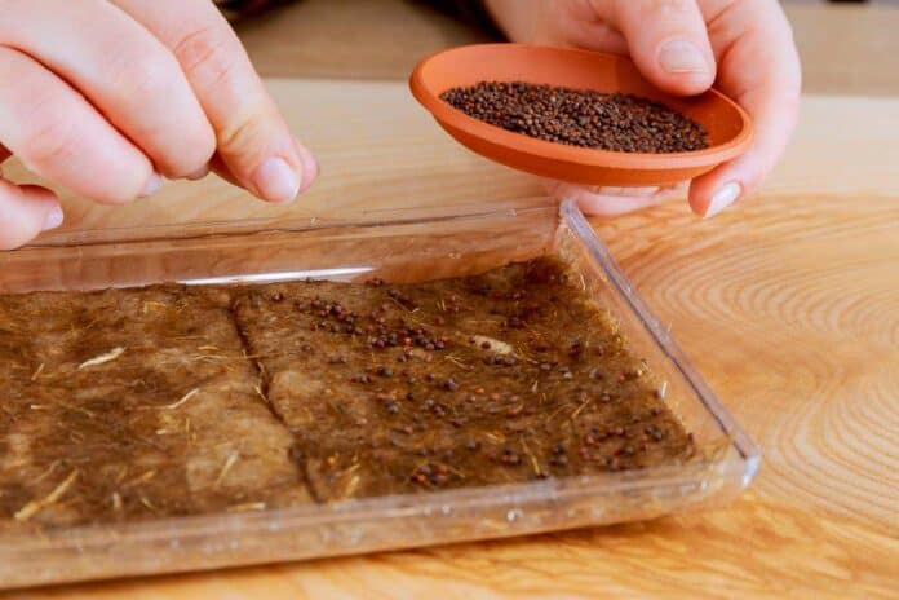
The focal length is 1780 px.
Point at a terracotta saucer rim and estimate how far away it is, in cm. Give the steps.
Location: (562, 149)
Edge pixels: (412, 95), (738, 154)
Apparent span = √((738 − 412)² + (154 − 95)²) = 331 px
True span ≈ 8.0 cm
Depth = focal length × true span / apparent span = 1780 × 8.0 / 331 = 43.0 cm
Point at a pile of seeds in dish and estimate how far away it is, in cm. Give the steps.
Location: (580, 118)
Edge pixels: (441, 95), (707, 141)
Apparent span = √((707 − 441)² + (141 − 95)²) = 270 px
True span ≈ 6.9 cm
Depth = focal length × true span / apparent span = 1780 × 6.9 / 270 = 45.5 cm
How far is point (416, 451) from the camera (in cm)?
37.9
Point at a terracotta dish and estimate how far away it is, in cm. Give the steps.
Location: (580, 78)
Edge pixels: (410, 80), (745, 148)
Apparent span = √((745 − 410)² + (148 − 80)²) = 342 px
True span ≈ 8.8 cm
Depth = focal length × true span / apparent span = 1780 × 8.8 / 342 = 45.8 cm
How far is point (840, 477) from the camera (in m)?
0.40
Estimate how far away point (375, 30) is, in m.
0.66
